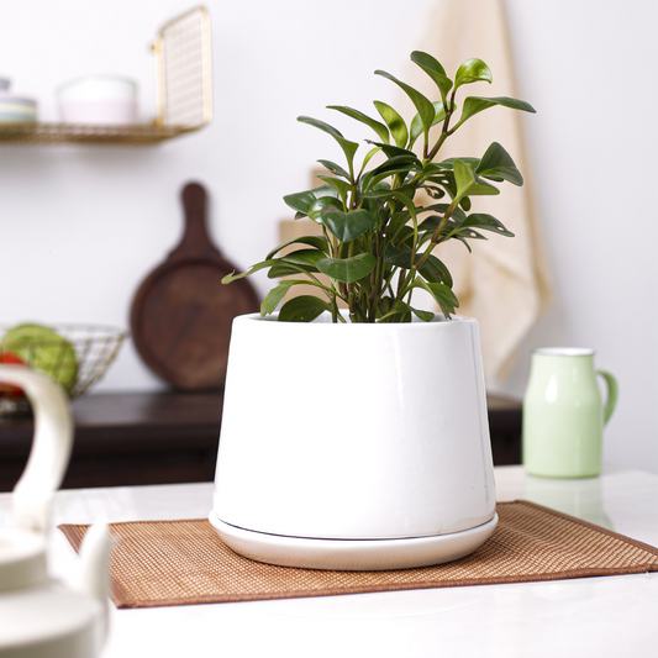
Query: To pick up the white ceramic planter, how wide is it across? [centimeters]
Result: 19.7 centimeters
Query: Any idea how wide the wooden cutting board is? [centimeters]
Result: 20.3 centimeters
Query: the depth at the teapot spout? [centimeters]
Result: 67.1 centimeters
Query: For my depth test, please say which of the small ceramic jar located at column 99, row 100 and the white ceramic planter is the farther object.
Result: the small ceramic jar
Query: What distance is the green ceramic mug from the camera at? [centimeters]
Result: 130.1 centimeters
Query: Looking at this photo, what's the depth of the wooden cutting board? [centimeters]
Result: 212.6 centimeters
